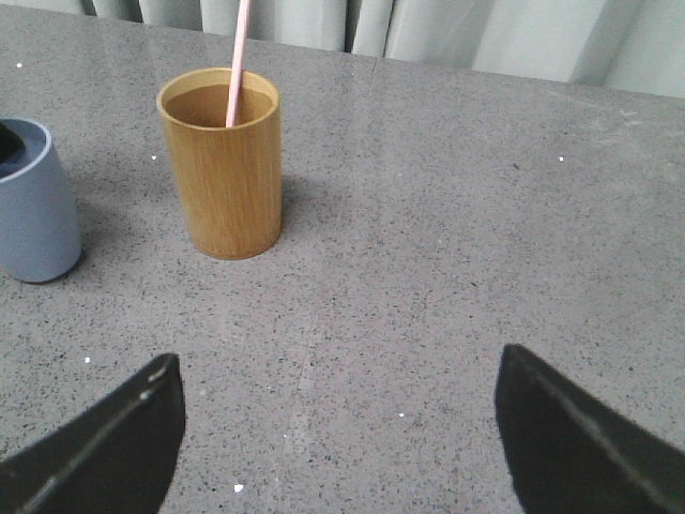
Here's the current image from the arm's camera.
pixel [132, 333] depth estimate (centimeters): 38
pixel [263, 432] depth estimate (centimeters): 34
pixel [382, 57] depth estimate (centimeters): 69
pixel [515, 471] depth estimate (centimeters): 11
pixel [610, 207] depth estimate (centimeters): 51
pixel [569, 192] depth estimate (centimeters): 52
